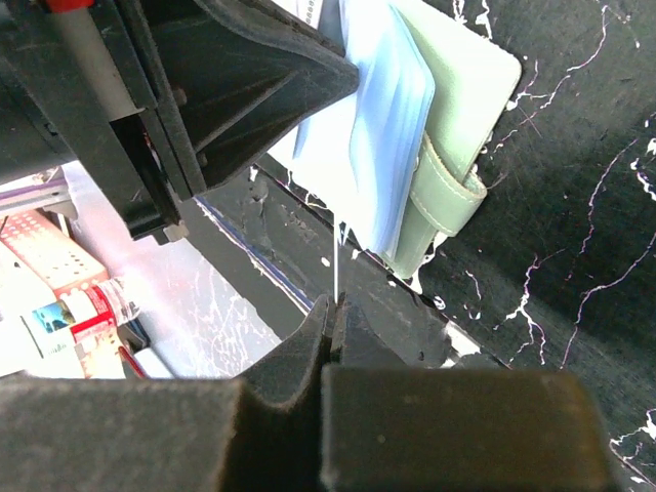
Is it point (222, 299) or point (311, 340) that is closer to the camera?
point (311, 340)

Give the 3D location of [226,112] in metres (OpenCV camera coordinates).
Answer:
(-0.033, -0.044, 0.149)

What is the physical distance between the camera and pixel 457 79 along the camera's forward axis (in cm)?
15.1

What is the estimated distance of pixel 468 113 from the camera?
0.499 feet

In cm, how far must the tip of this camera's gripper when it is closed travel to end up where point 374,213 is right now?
5.0

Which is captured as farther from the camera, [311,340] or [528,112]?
[528,112]

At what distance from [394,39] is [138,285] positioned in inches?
20.89

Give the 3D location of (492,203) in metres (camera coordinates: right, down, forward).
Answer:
(0.061, -0.016, 0.160)

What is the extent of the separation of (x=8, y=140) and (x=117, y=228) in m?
0.497

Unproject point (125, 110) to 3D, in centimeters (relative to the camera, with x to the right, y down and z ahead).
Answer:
(-4.9, -3.3, 11.1)

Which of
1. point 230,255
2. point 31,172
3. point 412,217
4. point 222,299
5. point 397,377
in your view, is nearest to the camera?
point 397,377

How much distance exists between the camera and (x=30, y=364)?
1.865 ft

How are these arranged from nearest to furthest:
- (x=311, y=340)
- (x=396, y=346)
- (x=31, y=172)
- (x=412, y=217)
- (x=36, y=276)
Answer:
(x=311, y=340) → (x=31, y=172) → (x=412, y=217) → (x=396, y=346) → (x=36, y=276)

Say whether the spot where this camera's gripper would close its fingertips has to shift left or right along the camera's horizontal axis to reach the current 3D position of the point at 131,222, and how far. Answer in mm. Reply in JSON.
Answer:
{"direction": "left", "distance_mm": 62}

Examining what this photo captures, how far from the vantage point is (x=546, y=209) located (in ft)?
0.476

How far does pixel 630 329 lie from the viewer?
0.449 ft

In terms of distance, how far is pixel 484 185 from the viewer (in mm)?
160

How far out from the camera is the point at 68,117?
0.332 feet

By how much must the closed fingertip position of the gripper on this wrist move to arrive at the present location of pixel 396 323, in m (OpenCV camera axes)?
(0.032, 0.021, 0.079)

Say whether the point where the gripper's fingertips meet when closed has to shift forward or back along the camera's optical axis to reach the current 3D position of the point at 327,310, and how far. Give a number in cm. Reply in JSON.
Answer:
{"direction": "back", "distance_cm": 2.6}

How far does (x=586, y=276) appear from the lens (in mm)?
142

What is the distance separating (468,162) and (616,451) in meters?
0.121

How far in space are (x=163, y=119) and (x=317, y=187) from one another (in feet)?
0.332

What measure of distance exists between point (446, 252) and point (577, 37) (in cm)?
9.2

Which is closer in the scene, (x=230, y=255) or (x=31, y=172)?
(x=31, y=172)

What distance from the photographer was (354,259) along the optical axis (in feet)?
0.780

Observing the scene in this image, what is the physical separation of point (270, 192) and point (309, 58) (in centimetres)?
13.2
